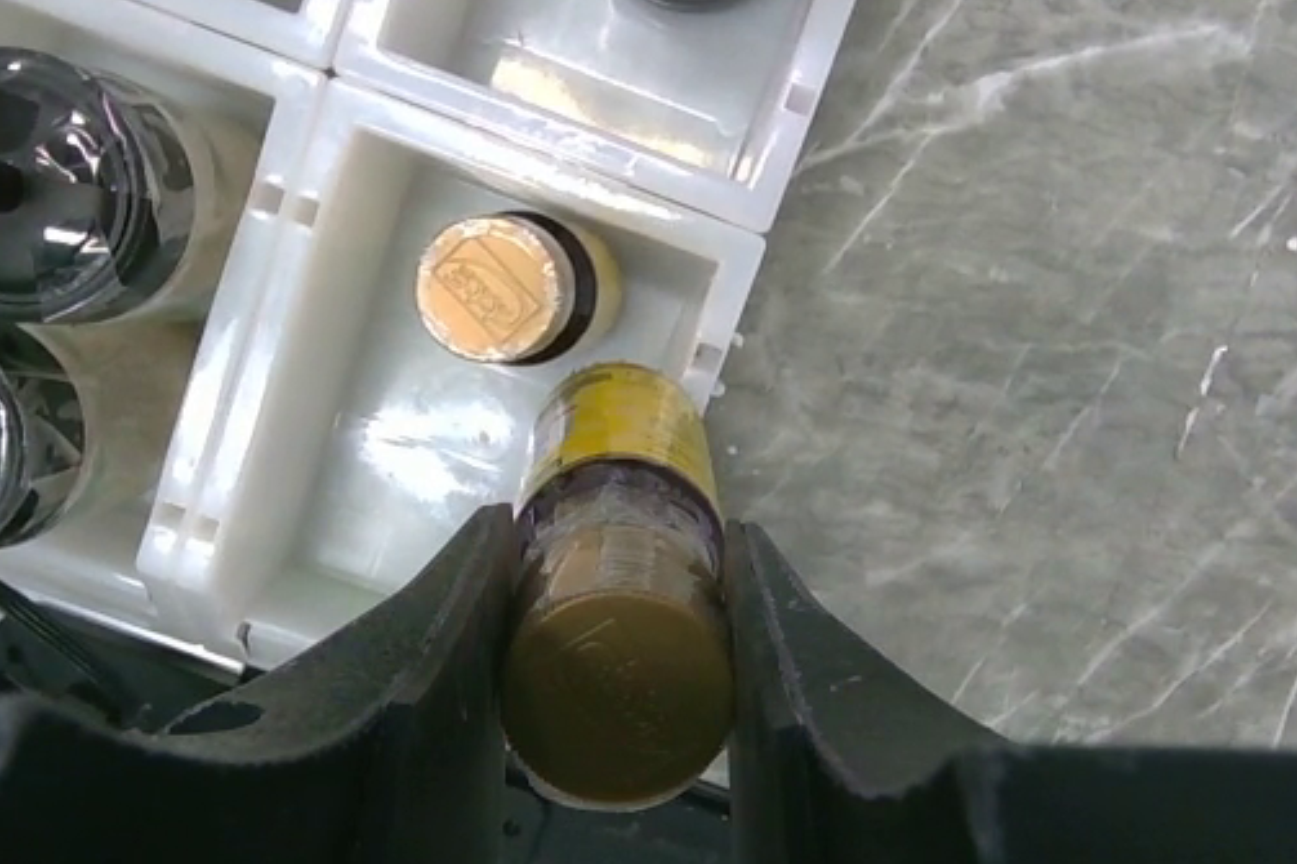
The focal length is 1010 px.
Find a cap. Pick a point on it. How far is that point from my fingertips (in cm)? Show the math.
Where the fingertips would meet: at (634, 542), depth: about 14.9 cm
Cap: at (498, 279), depth: about 18.9 cm
Forward = object depth - fingertip depth = 18.9 - 14.9 = 4.0 cm
Right of the fingertips: about -2.7 cm
Down from the fingertips: about -4.4 cm
Total distance = sqrt(forward^2 + right^2 + down^2) = sqrt(4.0^2 + (-2.7)^2 + (-4.4)^2) = 6.5 cm
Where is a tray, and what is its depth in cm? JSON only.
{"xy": [359, 442], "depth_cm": 34.7}
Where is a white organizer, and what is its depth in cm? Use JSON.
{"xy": [491, 16], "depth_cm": 32.8}
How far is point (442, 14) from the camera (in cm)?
29.8
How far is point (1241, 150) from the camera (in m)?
0.345
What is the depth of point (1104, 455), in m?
0.357
